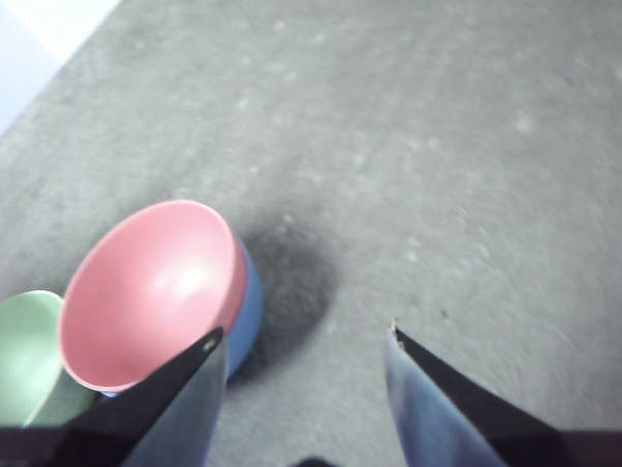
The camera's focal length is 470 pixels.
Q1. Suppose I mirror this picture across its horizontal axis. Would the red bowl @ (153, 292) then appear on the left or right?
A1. Left

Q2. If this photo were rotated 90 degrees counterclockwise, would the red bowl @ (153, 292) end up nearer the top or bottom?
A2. Bottom

